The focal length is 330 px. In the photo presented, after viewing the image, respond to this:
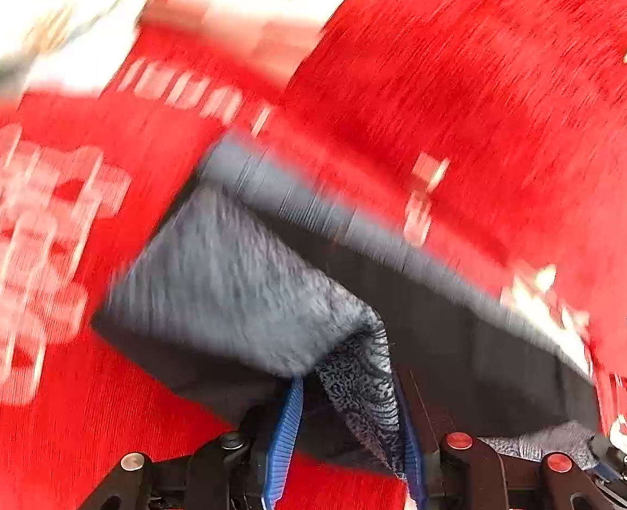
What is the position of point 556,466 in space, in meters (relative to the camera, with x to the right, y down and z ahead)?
(0.057, 0.049, 0.052)

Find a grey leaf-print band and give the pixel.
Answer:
(235, 284)

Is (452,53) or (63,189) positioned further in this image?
(452,53)

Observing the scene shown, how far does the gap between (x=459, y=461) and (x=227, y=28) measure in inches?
14.75

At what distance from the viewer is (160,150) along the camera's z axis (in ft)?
0.680

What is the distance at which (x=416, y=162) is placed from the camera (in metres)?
0.340

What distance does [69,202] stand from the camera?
163mm

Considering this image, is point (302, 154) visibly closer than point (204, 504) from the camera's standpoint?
No

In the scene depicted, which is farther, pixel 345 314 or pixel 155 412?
pixel 155 412

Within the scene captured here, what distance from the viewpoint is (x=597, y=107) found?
0.230 meters

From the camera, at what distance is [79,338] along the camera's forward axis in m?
0.142

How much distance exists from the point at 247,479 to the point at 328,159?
26.6 cm

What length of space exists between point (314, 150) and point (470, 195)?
0.186 metres

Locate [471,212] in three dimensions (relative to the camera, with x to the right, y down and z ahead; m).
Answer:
(0.184, -0.054, 0.364)

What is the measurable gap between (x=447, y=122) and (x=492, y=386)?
0.257 m

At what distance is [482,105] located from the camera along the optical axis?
273 millimetres

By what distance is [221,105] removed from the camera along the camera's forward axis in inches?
9.76

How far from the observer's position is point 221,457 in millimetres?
70
